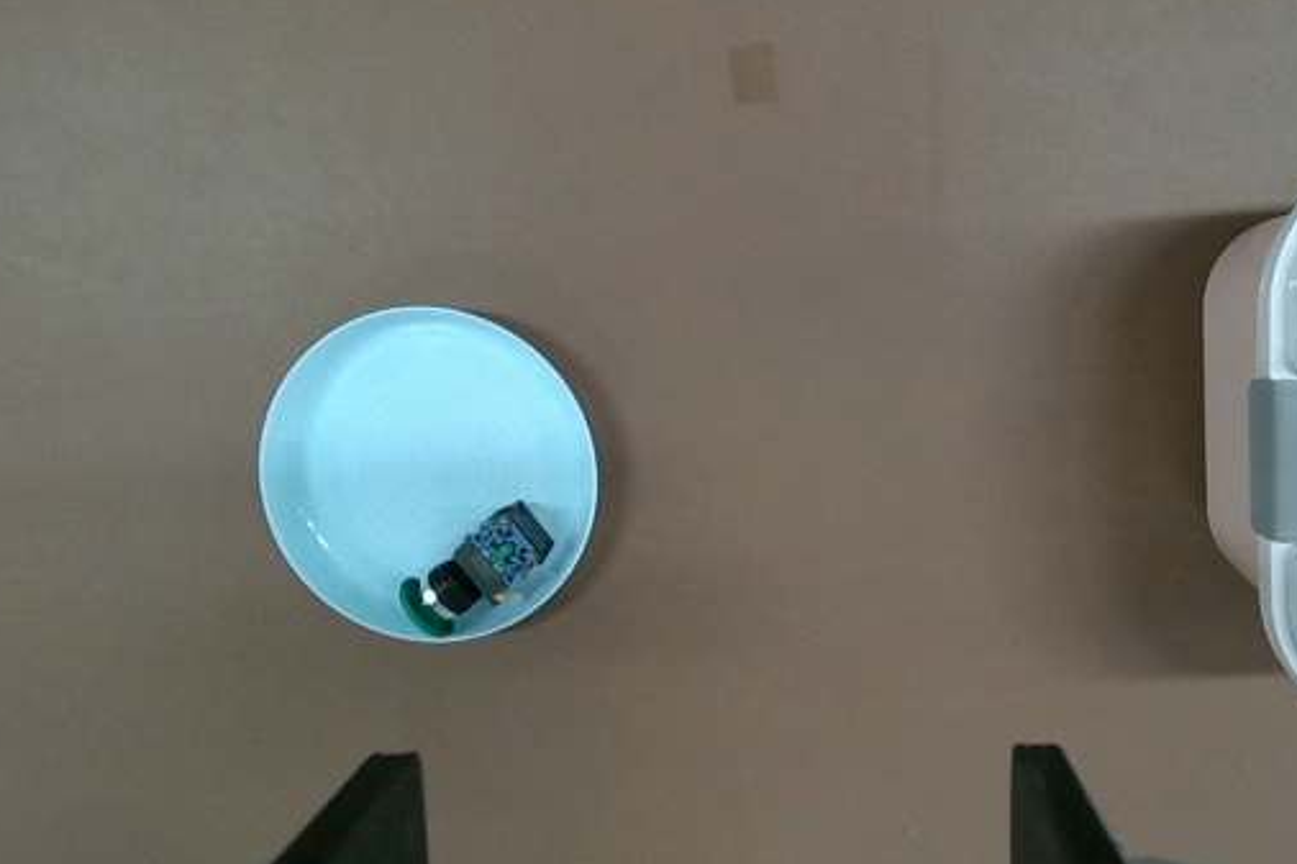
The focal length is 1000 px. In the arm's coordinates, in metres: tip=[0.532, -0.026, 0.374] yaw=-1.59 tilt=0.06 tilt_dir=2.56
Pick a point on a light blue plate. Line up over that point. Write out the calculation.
Light blue plate: pixel (424, 419)
Where the gripper would land: (790, 409)
Offset right in the image ≈ -0.203 m
Offset up in the image ≈ -0.003 m
Image right, in the arm's axes = (cos(yaw), sin(yaw)) = (cos(-1.59), sin(-1.59)) = (-0.019, -1.000)
Image up, in the arm's axes = (-sin(yaw), cos(yaw)) = (1.000, -0.019)
Move = offset right × image right + offset up × image up = -0.203 × (-0.019, -1.000) + (-0.003) × (1.000, -0.019) = (0.001, 0.203) m
Goal = tip + move = (0.532, -0.026) + (0.001, 0.203) = (0.533, 0.177) m
Distance to move = √(0.001² + 0.203²) = 0.203 m
Lined up before moving (within 0.02 m)? 0.203 ≥ 0.02, so no
